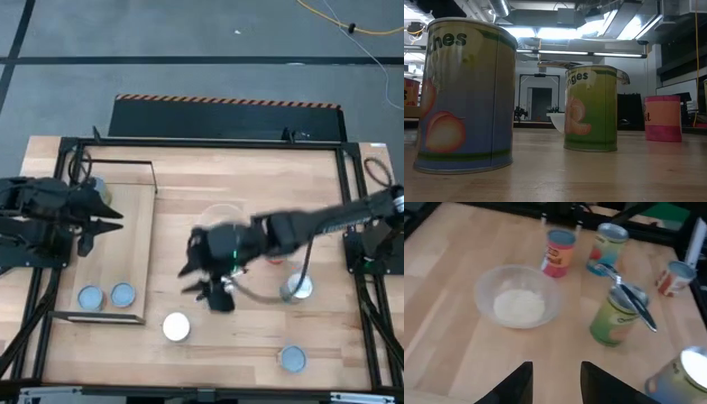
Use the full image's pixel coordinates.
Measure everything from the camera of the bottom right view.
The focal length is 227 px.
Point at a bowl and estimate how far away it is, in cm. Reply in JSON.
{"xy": [517, 294], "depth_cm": 45.7}
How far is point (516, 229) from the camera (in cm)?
64.1
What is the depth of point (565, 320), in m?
0.450
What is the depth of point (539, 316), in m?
0.428
